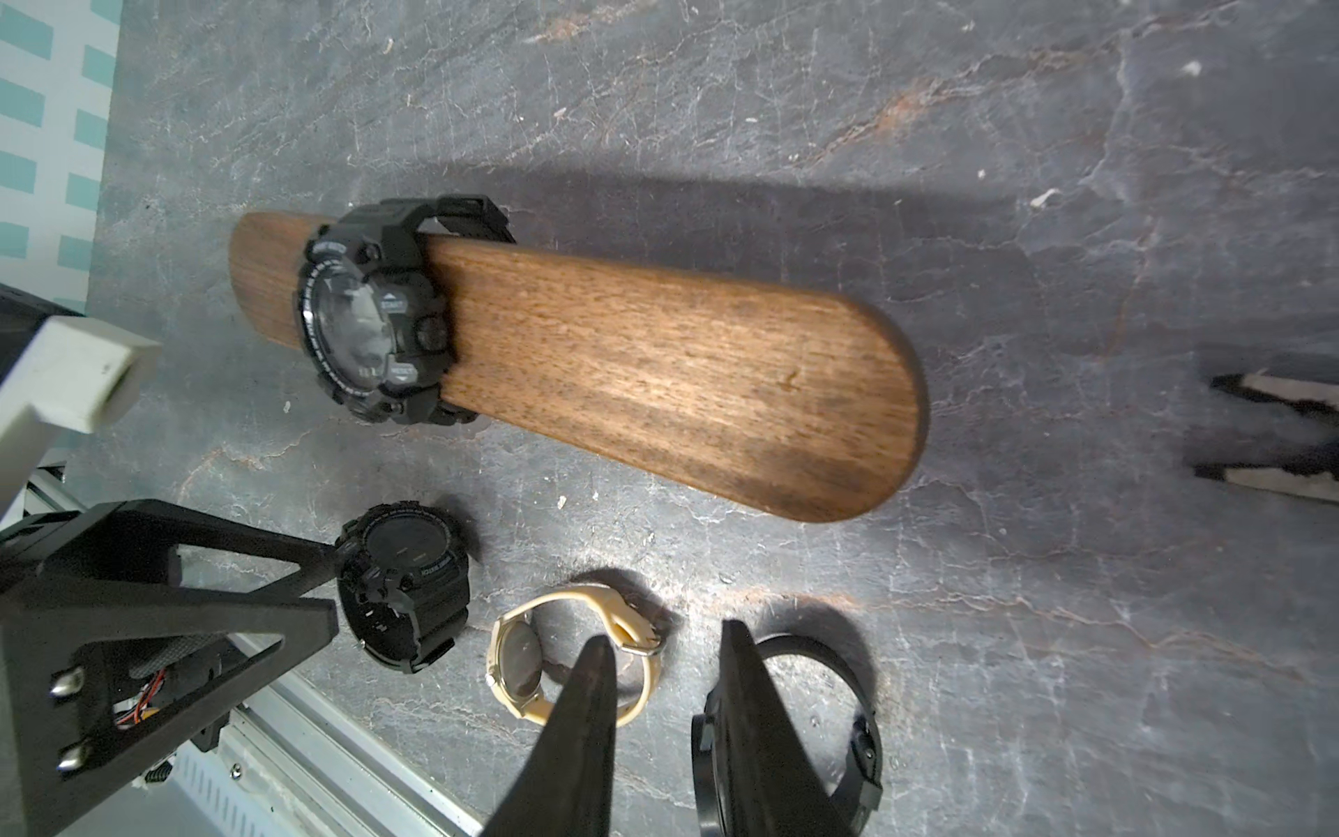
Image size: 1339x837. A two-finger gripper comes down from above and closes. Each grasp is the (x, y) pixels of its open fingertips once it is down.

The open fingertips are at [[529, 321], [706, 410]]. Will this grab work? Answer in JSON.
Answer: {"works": false, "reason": "too_narrow"}

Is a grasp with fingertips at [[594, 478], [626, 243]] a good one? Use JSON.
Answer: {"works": true}

